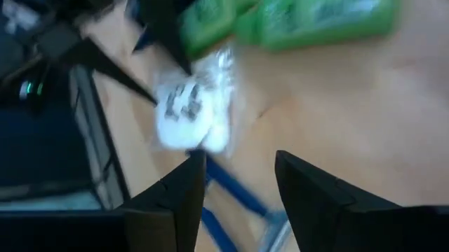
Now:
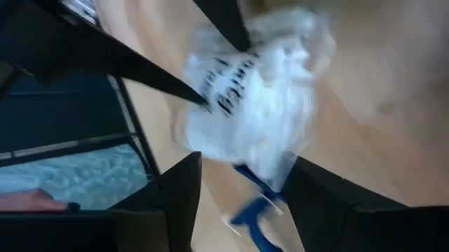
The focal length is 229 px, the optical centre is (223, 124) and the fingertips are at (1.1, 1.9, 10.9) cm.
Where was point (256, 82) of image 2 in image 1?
[203, 94]
